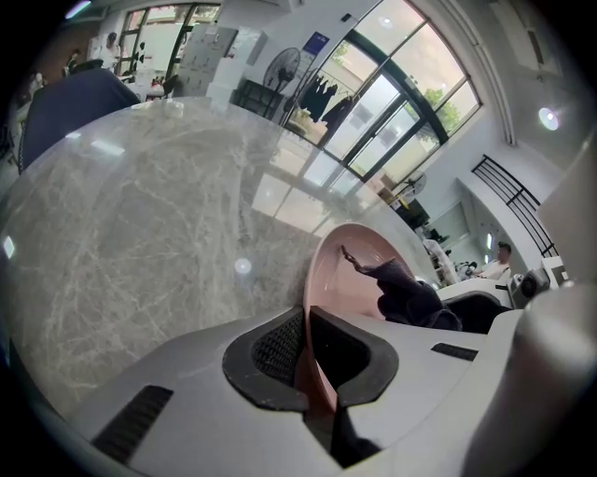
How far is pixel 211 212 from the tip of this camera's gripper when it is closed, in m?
0.123

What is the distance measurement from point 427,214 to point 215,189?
4.828 m

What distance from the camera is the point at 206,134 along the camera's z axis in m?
0.178

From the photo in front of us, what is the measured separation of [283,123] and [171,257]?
3342 millimetres

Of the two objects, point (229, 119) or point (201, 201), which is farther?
point (229, 119)

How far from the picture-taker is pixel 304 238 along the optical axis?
0.569 ft

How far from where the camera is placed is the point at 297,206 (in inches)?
7.92

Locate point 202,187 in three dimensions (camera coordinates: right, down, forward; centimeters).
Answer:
(-10.7, -5.4, 12.8)

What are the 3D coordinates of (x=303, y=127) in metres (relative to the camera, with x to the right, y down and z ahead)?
(0.005, -2.503, 2.718)

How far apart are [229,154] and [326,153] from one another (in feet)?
12.059

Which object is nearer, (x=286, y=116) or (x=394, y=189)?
(x=286, y=116)

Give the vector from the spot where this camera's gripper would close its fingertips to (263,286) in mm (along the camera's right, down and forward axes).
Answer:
(-41, -12, 3)

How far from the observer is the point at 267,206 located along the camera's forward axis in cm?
16.8

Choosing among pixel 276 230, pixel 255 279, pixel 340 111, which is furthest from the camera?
pixel 340 111

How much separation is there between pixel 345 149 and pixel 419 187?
2263 millimetres

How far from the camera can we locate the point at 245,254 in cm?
11.9

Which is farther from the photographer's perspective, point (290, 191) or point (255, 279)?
point (290, 191)

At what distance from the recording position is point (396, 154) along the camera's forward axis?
9.886 feet

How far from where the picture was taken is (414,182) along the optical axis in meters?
3.043

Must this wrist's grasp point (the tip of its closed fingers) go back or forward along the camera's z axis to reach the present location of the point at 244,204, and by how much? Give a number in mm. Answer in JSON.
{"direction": "forward", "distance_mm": 39}

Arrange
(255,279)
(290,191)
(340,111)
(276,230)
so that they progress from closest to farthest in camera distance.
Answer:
(255,279)
(276,230)
(290,191)
(340,111)

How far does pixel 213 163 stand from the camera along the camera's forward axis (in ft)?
0.502

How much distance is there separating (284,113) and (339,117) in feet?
3.765

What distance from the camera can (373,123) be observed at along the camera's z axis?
2.536 m

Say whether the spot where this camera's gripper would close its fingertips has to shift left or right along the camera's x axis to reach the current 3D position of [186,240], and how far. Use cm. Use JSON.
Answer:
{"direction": "left", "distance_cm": 10.2}

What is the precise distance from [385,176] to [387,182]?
172mm

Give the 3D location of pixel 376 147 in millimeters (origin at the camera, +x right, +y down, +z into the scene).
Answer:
(1827, -2271, 2975)
